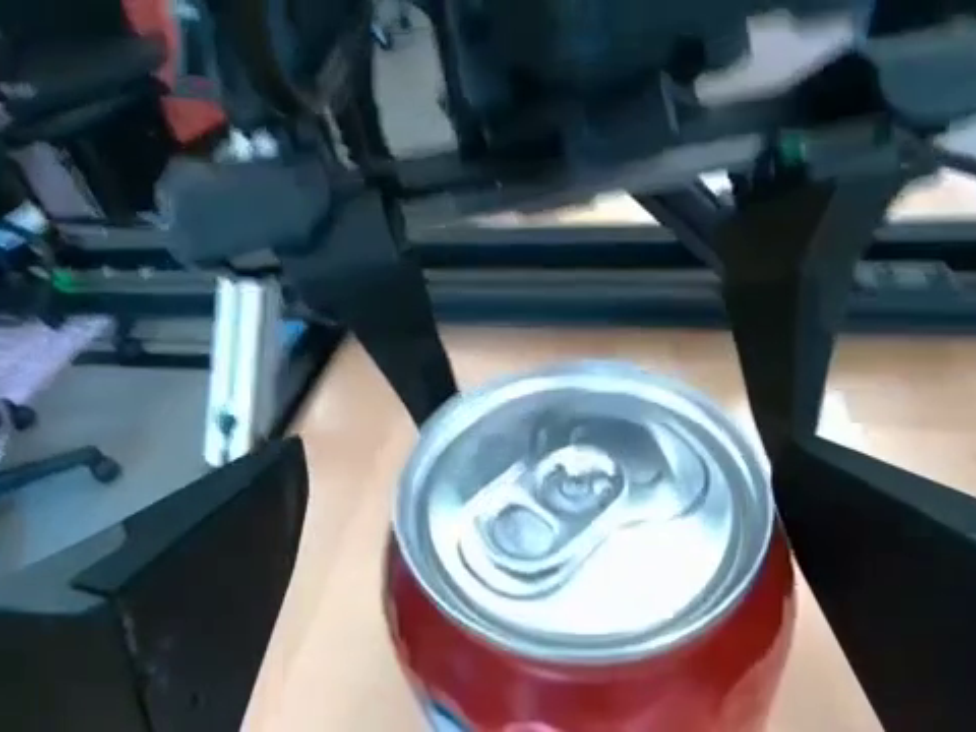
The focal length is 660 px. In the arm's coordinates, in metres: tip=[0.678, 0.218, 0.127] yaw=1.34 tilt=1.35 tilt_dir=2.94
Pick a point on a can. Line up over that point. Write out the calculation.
Can: pixel (584, 550)
Going straight down, the gripper lands at: (539, 475)
Offset right in the picture ≈ 0.005 m
Offset up in the picture ≈ -0.014 m
Picture right, in the arm's axes = (cos(yaw), sin(yaw)) = (cos(1.34), sin(1.34)) = (0.229, 0.973)
Picture up, in the arm's axes = (-sin(yaw), cos(yaw)) = (-0.973, 0.229)
Move = offset right × picture right + offset up × picture up = 0.005 × (0.229, 0.973) + (-0.014) × (-0.973, 0.229) = (0.015, 0.002) m
Target = tip + move = (0.678, 0.218) + (0.015, 0.002) = (0.693, 0.220) m
Length of the move = √(0.015² + 0.002²) = 0.015 m
Lined up before the move (within 0.02 m)? 0.015 < 0.02, so yes
